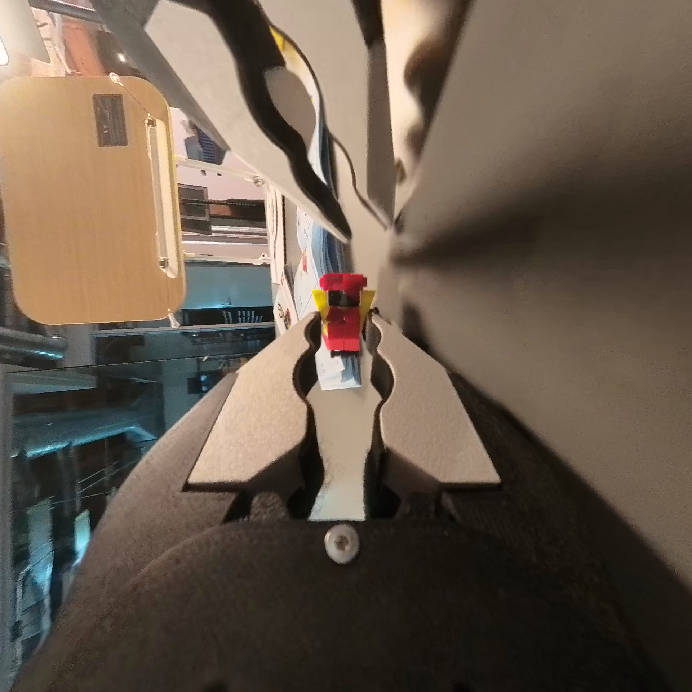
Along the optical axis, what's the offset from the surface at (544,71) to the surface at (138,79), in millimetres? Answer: 337 mm
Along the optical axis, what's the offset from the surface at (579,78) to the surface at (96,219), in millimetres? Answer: 354 mm
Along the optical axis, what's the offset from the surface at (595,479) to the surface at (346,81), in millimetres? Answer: 27 mm
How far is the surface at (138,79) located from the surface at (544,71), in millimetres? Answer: 570 mm
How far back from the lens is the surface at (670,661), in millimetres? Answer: 57 mm
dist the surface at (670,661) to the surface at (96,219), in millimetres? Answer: 608 mm
